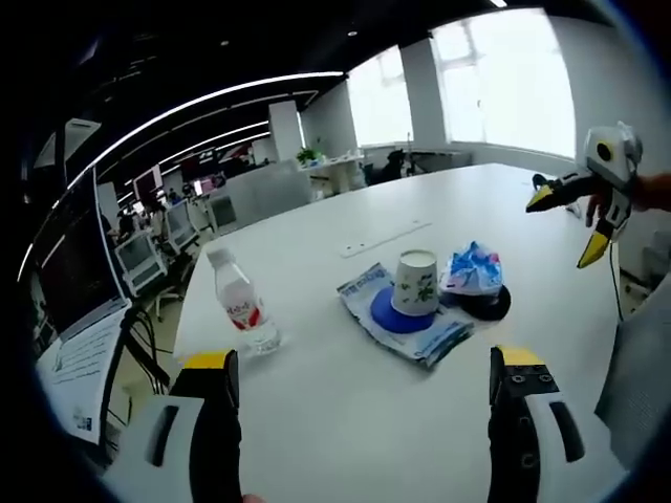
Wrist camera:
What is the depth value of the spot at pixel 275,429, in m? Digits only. 0.192
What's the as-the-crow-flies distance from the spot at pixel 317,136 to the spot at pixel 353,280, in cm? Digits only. 627.7
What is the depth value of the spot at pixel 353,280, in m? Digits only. 0.403
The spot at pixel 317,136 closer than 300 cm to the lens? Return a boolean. false
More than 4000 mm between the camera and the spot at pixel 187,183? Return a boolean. false
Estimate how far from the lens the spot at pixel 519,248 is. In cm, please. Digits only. 43.3
